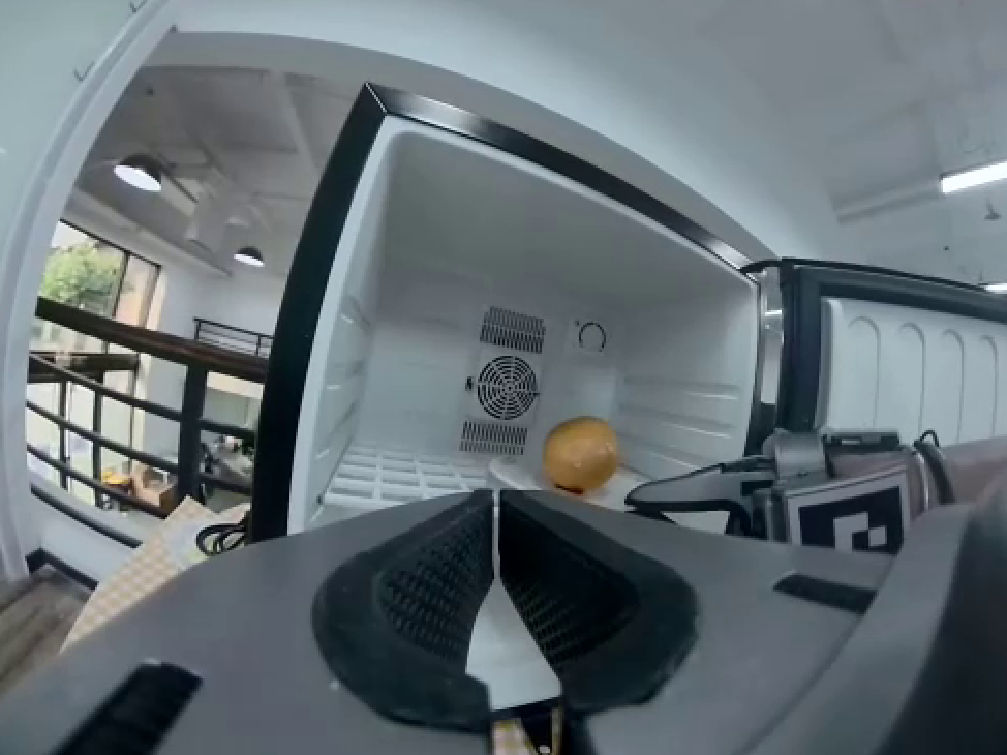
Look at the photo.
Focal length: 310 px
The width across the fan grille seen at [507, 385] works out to 8.1 cm.
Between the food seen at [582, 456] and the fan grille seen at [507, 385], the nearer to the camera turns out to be the food.
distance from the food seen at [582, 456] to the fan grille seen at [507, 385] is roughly 15.6 cm
